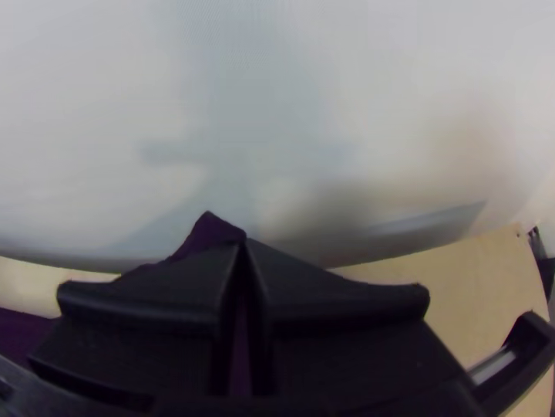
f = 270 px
The depth gap between point (x=166, y=33) and the farther point (x=207, y=171) is 9 centimeters.
Of point (x=197, y=213) and point (x=337, y=97), the one with the larger depth is point (x=197, y=213).
The nearer to the camera, of point (x=402, y=22) and point (x=303, y=130), is point (x=402, y=22).
